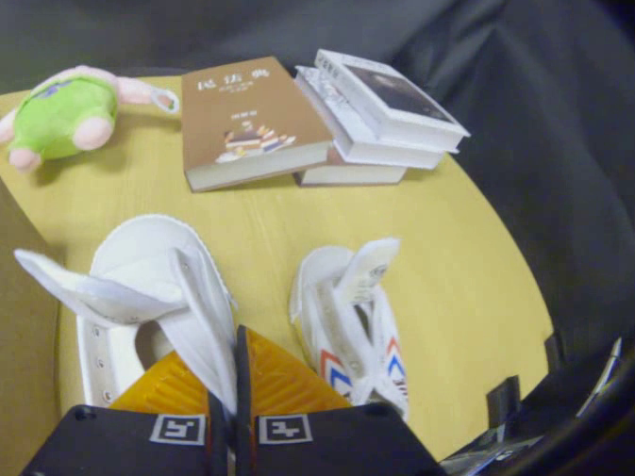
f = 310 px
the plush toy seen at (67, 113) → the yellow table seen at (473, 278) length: 55.9 cm
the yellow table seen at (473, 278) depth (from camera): 40.3 cm
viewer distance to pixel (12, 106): 31.6 cm
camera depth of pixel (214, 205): 33.6 cm
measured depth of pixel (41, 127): 20.7 cm
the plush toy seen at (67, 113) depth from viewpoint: 21.8 cm
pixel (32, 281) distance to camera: 15.7 cm
